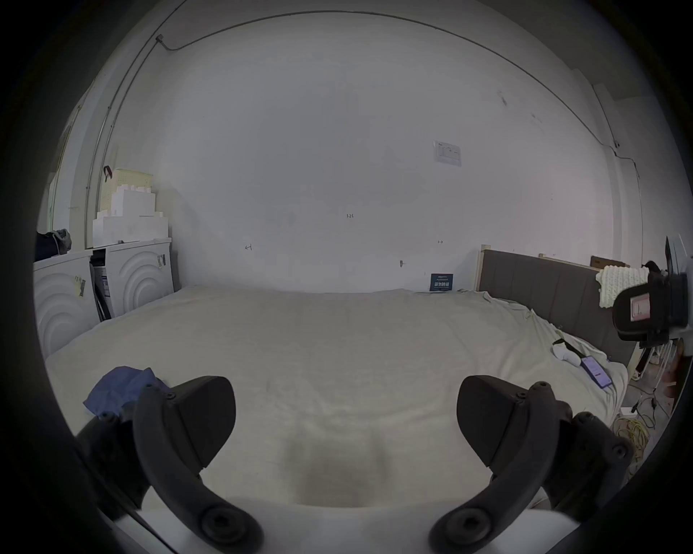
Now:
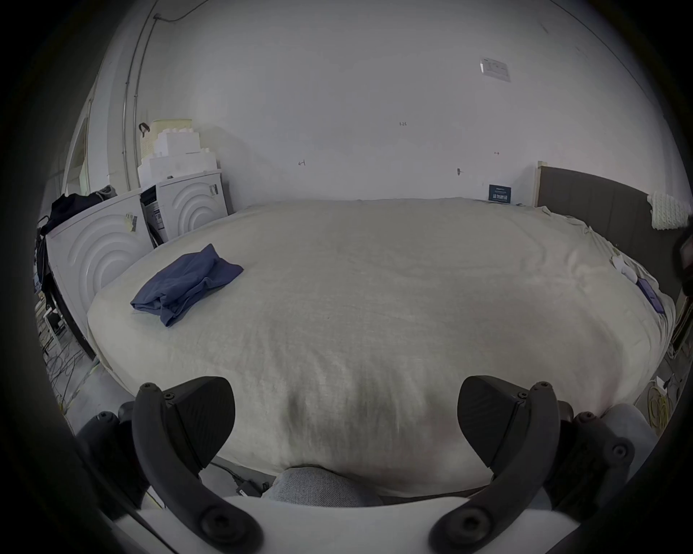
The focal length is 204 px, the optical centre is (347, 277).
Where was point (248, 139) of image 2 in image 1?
[201, 211]
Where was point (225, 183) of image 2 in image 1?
[173, 252]
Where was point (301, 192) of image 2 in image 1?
[245, 276]
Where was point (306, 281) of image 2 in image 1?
[237, 428]
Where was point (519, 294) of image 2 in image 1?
[435, 438]
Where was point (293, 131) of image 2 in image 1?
[243, 212]
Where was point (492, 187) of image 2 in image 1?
[434, 276]
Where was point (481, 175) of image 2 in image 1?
[423, 265]
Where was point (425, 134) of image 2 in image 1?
[371, 226]
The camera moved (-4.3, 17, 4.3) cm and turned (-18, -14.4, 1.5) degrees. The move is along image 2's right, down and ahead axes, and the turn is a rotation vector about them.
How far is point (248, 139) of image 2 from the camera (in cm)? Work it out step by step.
Same point in image 1: (201, 211)
Lens distortion: too large to triangulate
Estimated depth ≈ 110.5 cm
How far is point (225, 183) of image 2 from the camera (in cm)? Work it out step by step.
Same point in image 1: (173, 252)
Lens distortion: too large to triangulate
Estimated depth ≈ 129.2 cm
